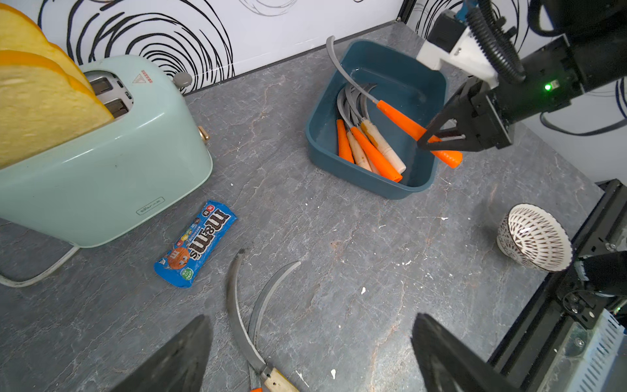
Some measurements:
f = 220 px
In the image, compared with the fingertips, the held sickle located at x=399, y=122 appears higher.
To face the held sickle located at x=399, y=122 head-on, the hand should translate 14cm to the right and 3cm up.
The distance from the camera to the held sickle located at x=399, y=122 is 34cm.
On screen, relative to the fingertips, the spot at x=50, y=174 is higher.
